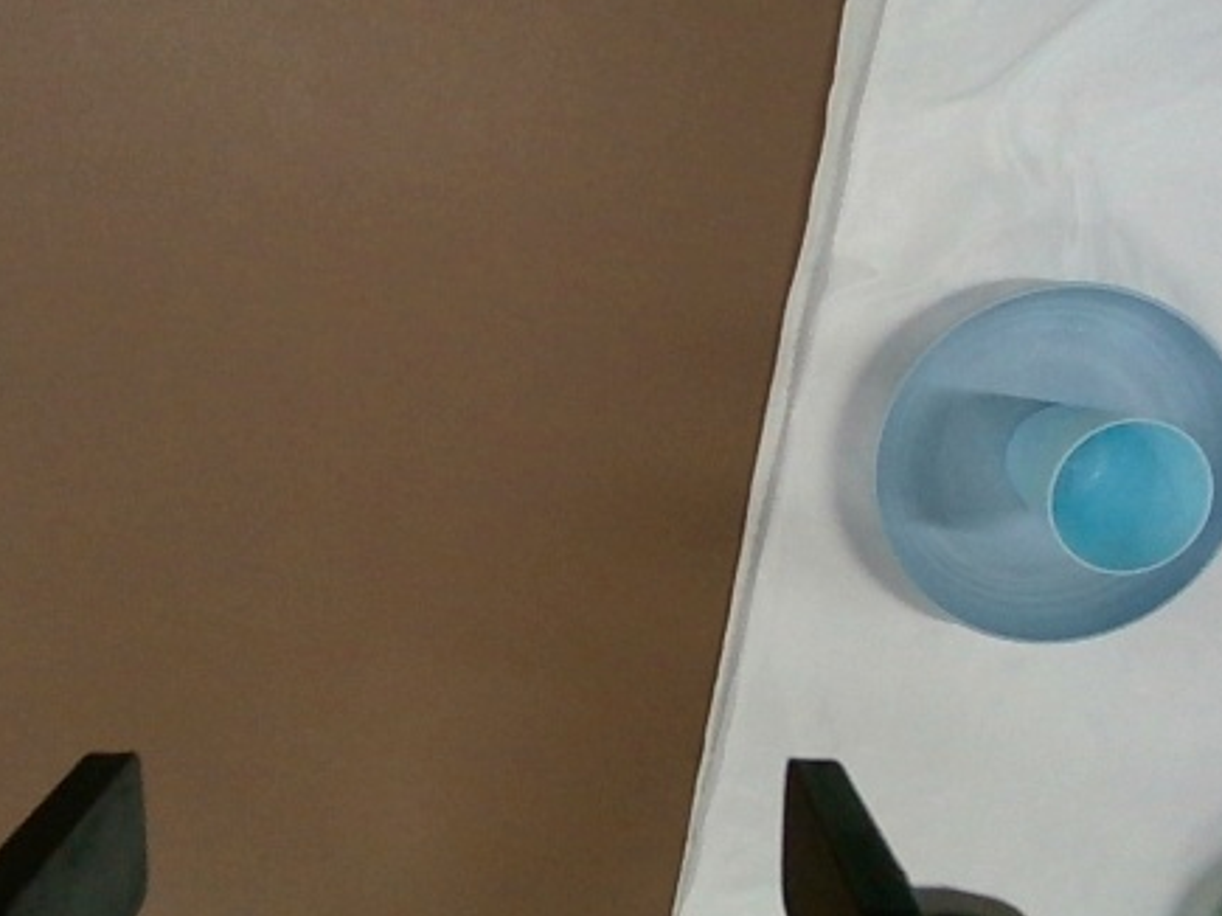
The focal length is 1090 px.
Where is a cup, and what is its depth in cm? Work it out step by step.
Location: (1125, 484)
Edges: (1092, 568), (1120, 413)
Size in the image = √((1120 − 1092)² + (568 − 413)²) = 158 px
Physical size ≈ 7.8 cm
Distance from the camera = focal length × physical size ÷ size in the image = 1090 × 7.8 ÷ 158 = 53.8 cm
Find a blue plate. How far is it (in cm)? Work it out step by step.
Location: (1057, 344)
Edges: (1063, 285), (1063, 639)
Size in the image = 639 − 285 = 354 px
Physical size ≈ 19.6 cm
Distance from the camera = focal length × physical size ÷ size in the image = 1090 × 19.6 ÷ 354 = 60.4 cm
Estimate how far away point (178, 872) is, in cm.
67.9
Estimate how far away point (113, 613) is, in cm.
64.7
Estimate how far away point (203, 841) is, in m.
0.674
